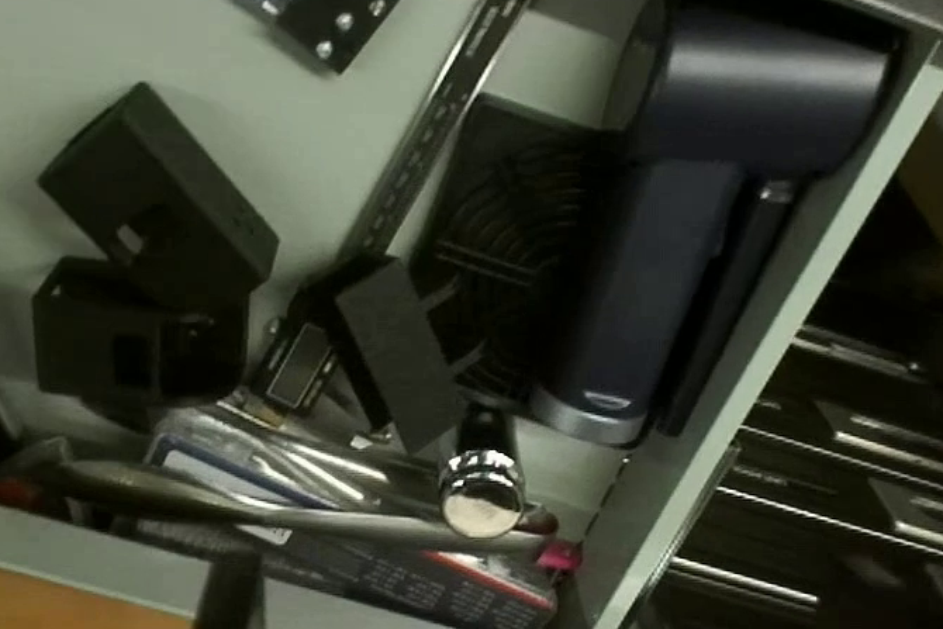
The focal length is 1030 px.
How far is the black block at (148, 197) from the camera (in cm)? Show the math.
Physical span ~ 8.3 cm
Edge pixels: (87, 127), (240, 302)
Span in the image = sqrt((240 - 87)**2 + (302 - 127)**2) = 232 px
Depth = focal length * physical span / span in the image = 1030 * 8.3 / 232 = 36.8 cm
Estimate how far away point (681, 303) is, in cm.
39.6
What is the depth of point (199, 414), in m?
0.47
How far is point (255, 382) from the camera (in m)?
0.46
